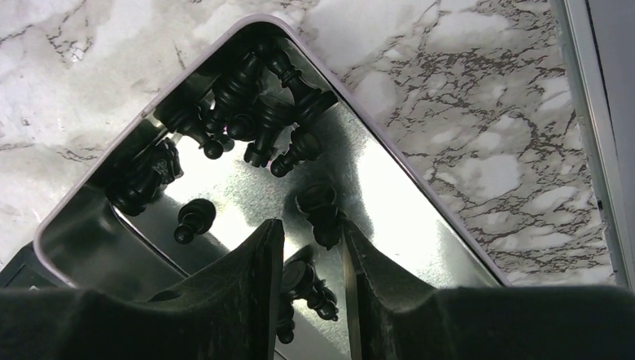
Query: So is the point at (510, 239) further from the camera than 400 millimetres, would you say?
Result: nope
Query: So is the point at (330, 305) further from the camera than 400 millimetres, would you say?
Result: nope
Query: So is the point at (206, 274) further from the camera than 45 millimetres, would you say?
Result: yep
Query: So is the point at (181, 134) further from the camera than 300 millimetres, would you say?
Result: nope
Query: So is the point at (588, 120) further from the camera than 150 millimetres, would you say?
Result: yep
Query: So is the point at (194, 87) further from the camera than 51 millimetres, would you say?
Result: yep
